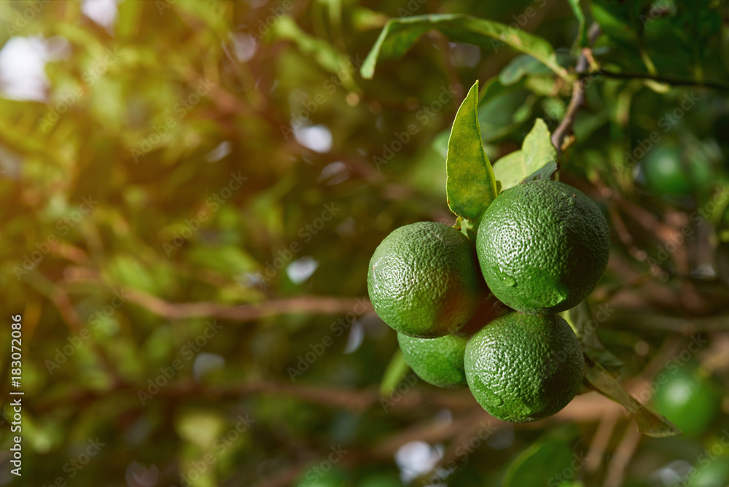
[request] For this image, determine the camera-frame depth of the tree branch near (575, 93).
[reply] 35.2cm
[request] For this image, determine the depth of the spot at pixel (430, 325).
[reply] 30.9cm
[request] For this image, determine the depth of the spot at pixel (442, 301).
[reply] 30.6cm
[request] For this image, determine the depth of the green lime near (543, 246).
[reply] 29.6cm
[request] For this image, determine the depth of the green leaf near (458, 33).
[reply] 37.5cm
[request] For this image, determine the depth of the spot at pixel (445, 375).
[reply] 33.9cm
